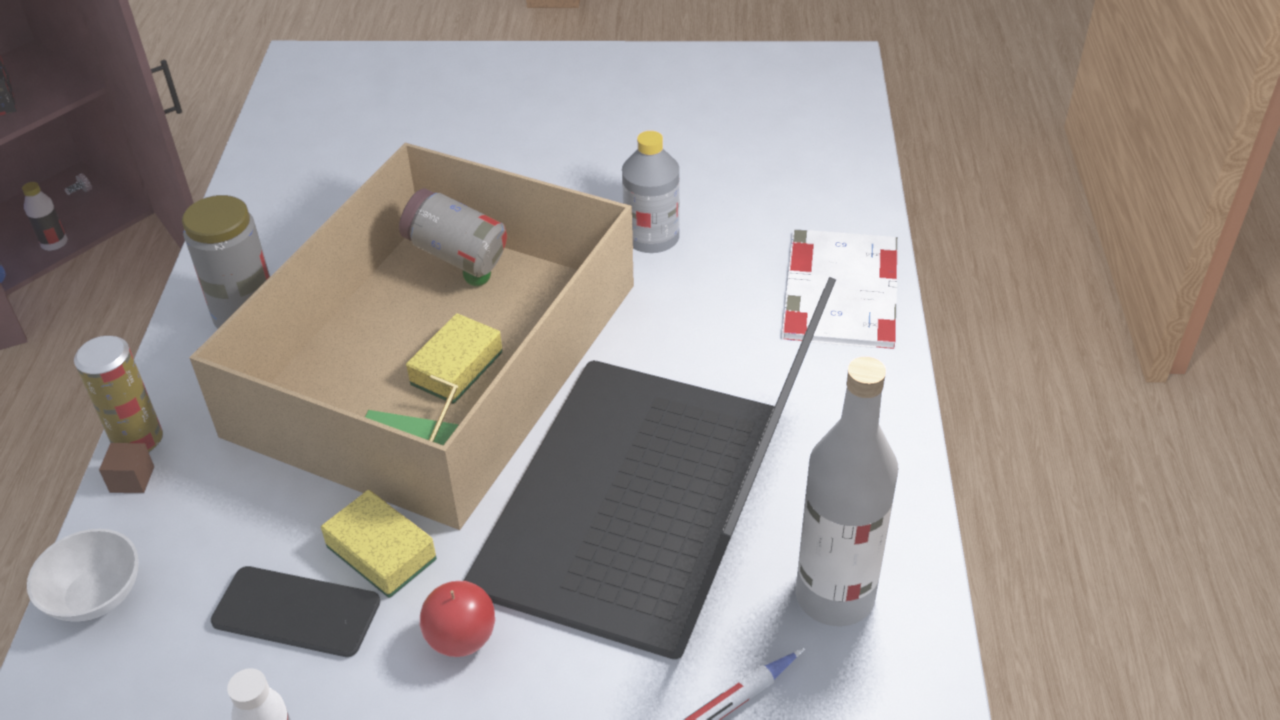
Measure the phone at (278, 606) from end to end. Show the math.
Actual size ~ 14.8 cm
Opposite edges: (223, 595), (369, 626)
Size in the image = sqrt((369 - 223)**2 + (626 - 595)**2) = 149 px
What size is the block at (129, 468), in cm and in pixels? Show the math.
Actual size ~ 5.2 cm
Opposite edges: (99, 468), (153, 468)
Size in the image = 153 - 99 = 54 px
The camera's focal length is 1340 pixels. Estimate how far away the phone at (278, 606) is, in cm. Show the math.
Depth = focal length * actual size / size in the image = 1340 * 14.8 / 149 = 133.1 cm
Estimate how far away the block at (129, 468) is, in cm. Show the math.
Depth = focal length * actual size / size in the image = 1340 * 5.2 / 54 = 129.0 cm
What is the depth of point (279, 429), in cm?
135.8
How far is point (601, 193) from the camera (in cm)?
171.2
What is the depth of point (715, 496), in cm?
133.9
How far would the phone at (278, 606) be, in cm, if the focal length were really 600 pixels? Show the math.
Depth = focal length * actual size / size in the image = 600 * 14.8 / 149 = 59.6 cm
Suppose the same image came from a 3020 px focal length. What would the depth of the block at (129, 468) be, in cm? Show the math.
Depth = focal length * actual size / size in the image = 3020 * 5.2 / 54 = 290.8 cm
